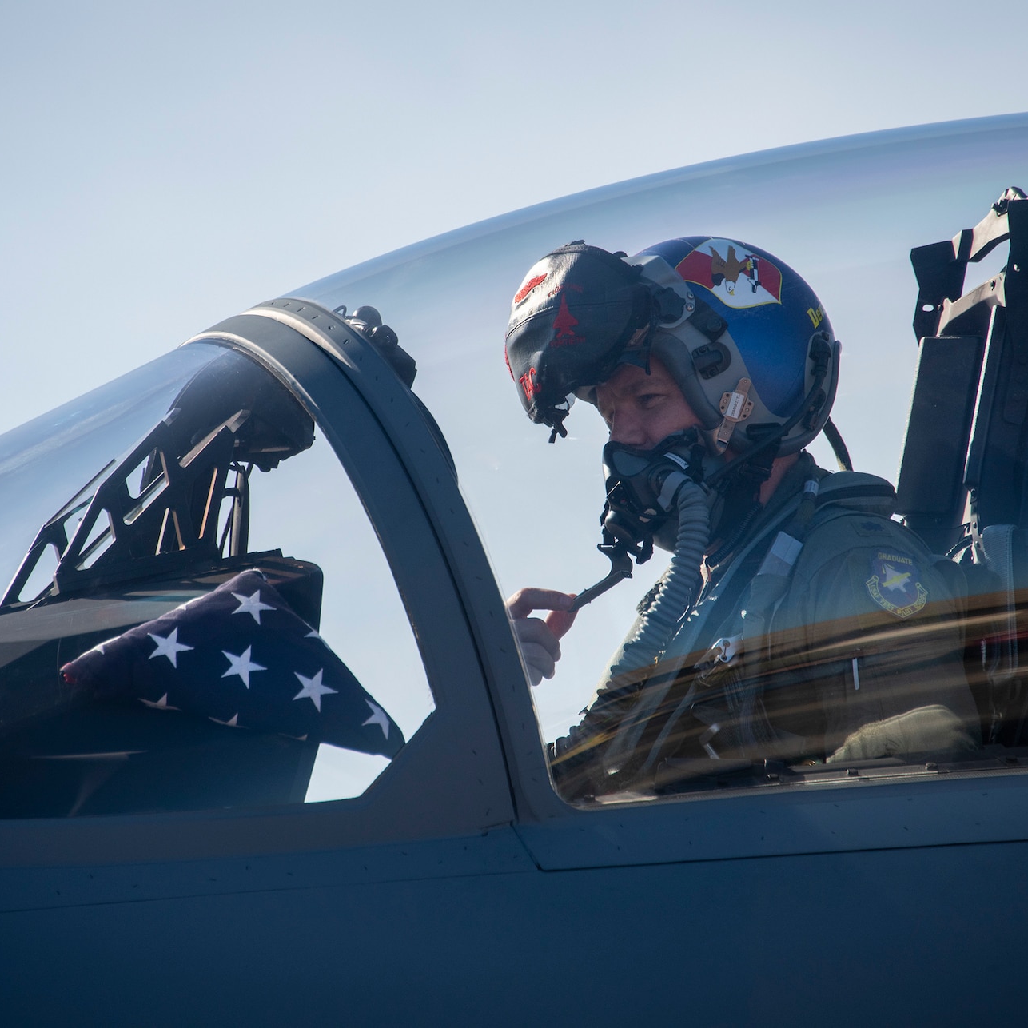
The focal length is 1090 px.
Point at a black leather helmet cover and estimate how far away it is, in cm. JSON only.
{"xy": [572, 326], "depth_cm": 122.0}
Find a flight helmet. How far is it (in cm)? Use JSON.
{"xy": [683, 334], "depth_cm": 131.2}
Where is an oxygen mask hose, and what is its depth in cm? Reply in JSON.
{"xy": [671, 587], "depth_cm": 112.5}
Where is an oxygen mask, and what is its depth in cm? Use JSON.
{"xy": [646, 504], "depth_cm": 121.0}
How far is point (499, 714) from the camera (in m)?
0.89
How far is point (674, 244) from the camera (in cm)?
132.2
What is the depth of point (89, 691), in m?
0.89
